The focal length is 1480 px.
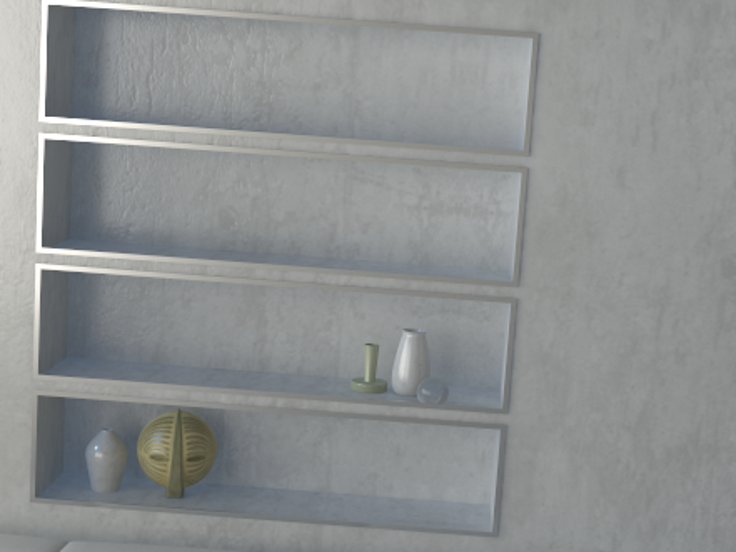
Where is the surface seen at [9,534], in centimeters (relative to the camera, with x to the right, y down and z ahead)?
(-69, 50, 287)

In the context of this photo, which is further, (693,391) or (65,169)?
(65,169)

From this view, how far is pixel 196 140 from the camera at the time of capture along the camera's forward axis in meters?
2.85

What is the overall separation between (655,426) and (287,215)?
2.83 feet

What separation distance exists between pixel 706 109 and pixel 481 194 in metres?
0.50

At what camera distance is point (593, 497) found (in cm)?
289

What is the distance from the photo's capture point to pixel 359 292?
3.08 metres

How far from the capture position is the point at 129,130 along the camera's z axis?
285 centimetres

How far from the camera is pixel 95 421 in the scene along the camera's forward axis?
3156mm

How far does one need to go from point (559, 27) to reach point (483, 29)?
0.14 metres

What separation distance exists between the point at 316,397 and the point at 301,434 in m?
0.26

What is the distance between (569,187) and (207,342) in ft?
2.76

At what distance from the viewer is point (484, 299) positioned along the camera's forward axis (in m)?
2.85

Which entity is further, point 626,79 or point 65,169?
point 65,169

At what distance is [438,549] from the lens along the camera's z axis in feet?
9.60

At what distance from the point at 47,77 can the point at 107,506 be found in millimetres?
847

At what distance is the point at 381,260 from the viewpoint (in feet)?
10.1

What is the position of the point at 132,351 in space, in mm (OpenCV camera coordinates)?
(-495, 159, 3129)

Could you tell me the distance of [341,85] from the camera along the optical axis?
9.93ft

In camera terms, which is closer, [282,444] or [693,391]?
[693,391]

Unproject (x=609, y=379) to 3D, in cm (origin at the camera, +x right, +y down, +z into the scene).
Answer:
(47, 20, 286)
